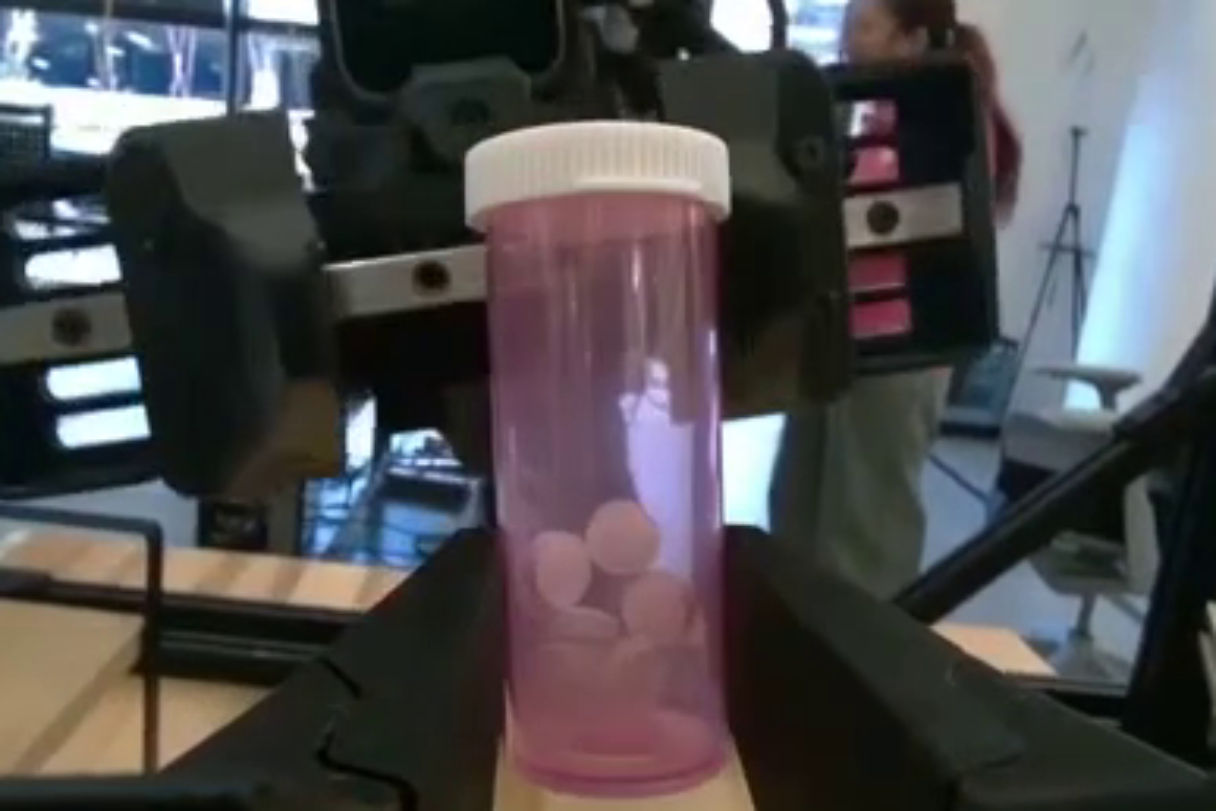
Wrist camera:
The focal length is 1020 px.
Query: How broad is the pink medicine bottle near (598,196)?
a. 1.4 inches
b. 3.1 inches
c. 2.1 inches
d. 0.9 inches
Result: d. 0.9 inches
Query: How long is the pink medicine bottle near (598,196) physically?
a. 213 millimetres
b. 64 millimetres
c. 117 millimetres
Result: b. 64 millimetres
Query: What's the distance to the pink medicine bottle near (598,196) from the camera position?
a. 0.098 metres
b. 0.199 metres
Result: a. 0.098 metres
